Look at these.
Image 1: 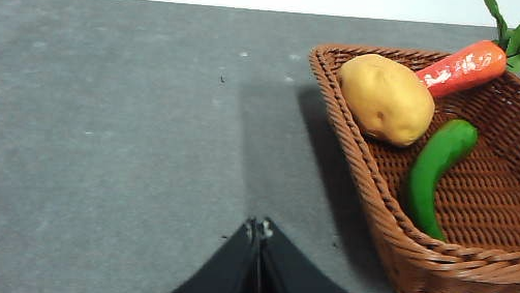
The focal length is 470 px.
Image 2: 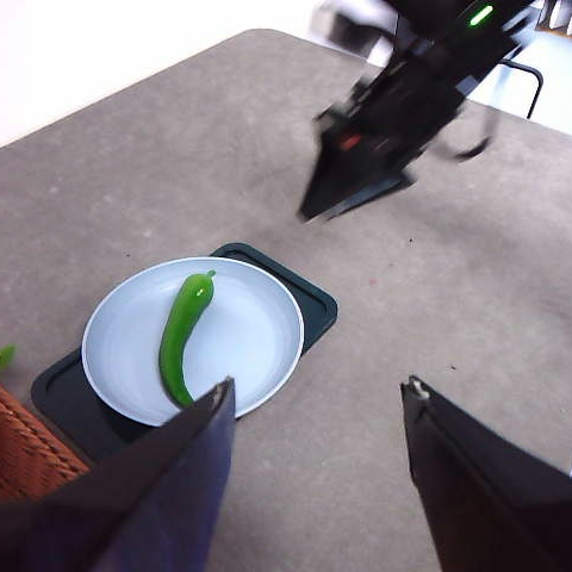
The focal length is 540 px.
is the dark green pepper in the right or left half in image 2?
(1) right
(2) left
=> 2
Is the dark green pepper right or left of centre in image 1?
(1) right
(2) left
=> 1
